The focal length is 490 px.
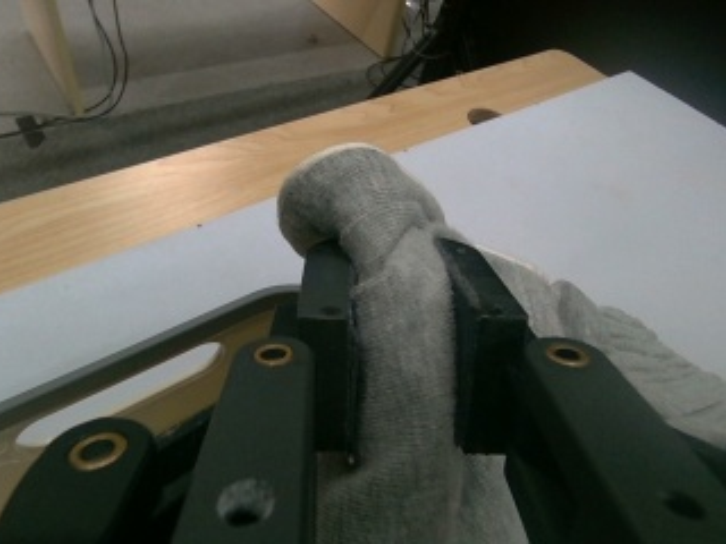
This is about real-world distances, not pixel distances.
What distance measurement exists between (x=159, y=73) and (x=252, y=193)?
4.967 ft

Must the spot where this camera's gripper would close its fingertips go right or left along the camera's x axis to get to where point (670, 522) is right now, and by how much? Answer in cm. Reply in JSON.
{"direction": "right", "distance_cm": 2.5}

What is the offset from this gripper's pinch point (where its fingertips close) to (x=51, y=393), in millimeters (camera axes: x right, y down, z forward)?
(-115, 36, 55)

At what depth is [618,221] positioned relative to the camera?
446 mm

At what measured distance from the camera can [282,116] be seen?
1.623m

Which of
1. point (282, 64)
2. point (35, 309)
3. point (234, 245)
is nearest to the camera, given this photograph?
point (35, 309)

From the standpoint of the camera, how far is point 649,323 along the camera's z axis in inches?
14.71

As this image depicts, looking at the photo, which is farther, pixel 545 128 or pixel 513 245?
pixel 545 128

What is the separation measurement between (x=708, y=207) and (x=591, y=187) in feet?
0.395

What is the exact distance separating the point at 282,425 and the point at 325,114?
1.560 feet

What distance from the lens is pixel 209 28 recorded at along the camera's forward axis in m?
1.895

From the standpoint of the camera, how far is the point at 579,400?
65 mm

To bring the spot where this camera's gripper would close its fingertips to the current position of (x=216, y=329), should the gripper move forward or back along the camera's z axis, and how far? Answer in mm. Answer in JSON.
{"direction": "forward", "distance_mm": 91}

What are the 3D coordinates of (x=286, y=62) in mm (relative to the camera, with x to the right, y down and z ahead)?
(-288, -792, 1843)

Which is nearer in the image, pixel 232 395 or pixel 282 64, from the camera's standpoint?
pixel 232 395

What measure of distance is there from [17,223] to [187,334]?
9.38 inches

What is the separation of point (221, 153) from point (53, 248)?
16.1 centimetres

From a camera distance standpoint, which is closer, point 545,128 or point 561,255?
point 561,255

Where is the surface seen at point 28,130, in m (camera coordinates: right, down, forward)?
(-0.972, -0.412, 1.373)

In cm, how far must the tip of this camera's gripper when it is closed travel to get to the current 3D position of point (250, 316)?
11.3

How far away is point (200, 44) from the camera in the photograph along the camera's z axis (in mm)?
1816

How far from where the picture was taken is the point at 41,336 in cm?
27.2

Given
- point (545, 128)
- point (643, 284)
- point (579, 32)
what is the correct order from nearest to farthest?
point (643, 284) → point (545, 128) → point (579, 32)

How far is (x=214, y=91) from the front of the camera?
1.646 metres

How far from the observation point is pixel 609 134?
0.536 m

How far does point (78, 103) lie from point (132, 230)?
136.3cm

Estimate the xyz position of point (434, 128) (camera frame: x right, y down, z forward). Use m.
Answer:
(0.074, -0.151, 0.522)
